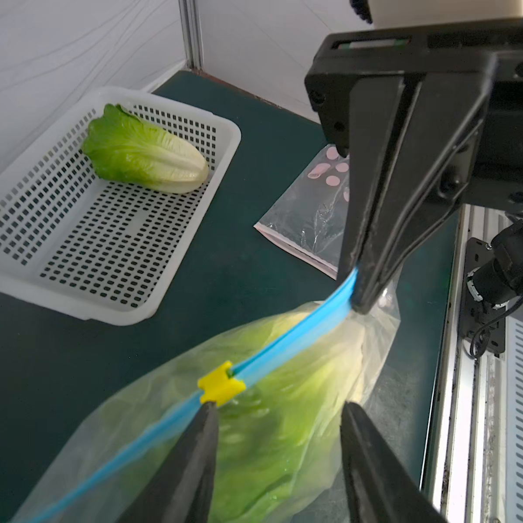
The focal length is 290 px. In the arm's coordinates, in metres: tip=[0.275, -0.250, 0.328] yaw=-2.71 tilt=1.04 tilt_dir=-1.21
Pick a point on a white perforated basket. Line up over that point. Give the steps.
White perforated basket: at (84, 307)
Spot straight below the gripper: (253, 443)
Gap right in the picture ≈ -0.188 m
Gap up in the picture ≈ 0.115 m
Picture right, in the arm's axes = (cos(yaw), sin(yaw)) = (cos(-2.71), sin(-2.71)) = (-0.908, -0.418)
Picture up, in the arm's axes = (-sin(yaw), cos(yaw)) = (0.418, -0.908)
Move = gap right * picture right + gap up * picture up = -0.188 * (-0.908, -0.418) + 0.115 * (0.418, -0.908) = (0.219, -0.026) m
Target = tip + move = (0.275, -0.250) + (0.219, -0.026) = (0.494, -0.276) m
Distance to move = sqrt(0.219^2 + (-0.026)^2) = 0.221 m
Lined up to begin with (within 0.02 m)? 0.221 >= 0.02, so no
